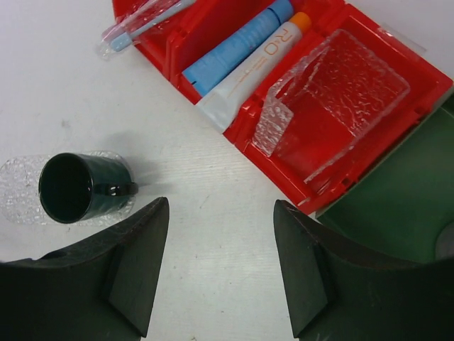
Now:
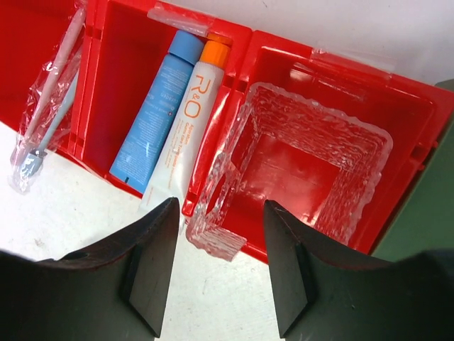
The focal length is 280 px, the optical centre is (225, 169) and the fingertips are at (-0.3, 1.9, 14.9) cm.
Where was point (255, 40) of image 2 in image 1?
[346, 10]
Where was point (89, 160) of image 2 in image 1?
[178, 52]
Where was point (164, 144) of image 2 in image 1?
[235, 67]
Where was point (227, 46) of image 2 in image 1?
[311, 20]
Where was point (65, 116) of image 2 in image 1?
[166, 19]
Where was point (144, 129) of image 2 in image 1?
[227, 50]
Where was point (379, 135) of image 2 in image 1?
[403, 84]
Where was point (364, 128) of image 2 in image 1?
[396, 77]
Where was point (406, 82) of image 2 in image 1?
[427, 64]
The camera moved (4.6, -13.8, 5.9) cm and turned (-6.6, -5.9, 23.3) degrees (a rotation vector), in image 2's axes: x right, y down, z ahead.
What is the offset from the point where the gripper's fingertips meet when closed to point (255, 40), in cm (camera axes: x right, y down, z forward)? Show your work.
Same point in image 1: (346, 10)
Lens distortion: small
With the camera's turn undone = (346, 10) rotated by (6.6, 5.9, -23.3) degrees = (302, -90)
Parallax in y = -90 - 40 = -130 px
Pixels from centre = -90 - 169 = -259 px
Depth = (focal length × move down - pixels from centre × move ahead) / parallax = (280 × (-13.8) - (-259) × 5.9) / (-130) = (-3864 - (-1528.1)) / (-130) = -2335.9 / (-130) = 18.0 cm
Right of the camera = (x - centre x) × depth / focal length = (255 - 225) × 18.0 / 280 = 1.9 cm
Down from the camera = (y - centre y) × depth / focal length = (40 - 169) × 18.0 / 280 = -8.3 cm
Offset = (right, down, depth) - fingertips = (1.9, -8.3, 18.0) - (-0.3, 1.9, 14.9) = (2.2, -10.2, 3.1) cm
Would closing now pinch that exact spot? no
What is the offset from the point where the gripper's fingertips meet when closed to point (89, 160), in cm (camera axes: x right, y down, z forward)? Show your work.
Same point in image 1: (178, 52)
Lens distortion: small
With the camera's turn undone = (178, 52) rotated by (6.6, 5.9, -23.3) degrees = (155, 40)
Parallax in y = 40 - 160 = -120 px
Pixels from centre = 40 - 169 = -129 px
Depth = (focal length × move down - pixels from centre × move ahead) / parallax = (280 × (-13.8) - (-129) × 5.9) / (-120) = (-3864 - (-761.1)) / (-120) = -3102.9 / (-120) = 25.9 cm
Right of the camera ≈ -12.7 cm
Down from the camera ≈ -0.9 cm
Offset = (right, down, depth) - fingertips = (-12.7, -0.9, 25.9) - (-0.3, 1.9, 14.9) = (-12.4, -2.8, 11.0) cm
Would closing now pinch that exact spot? no
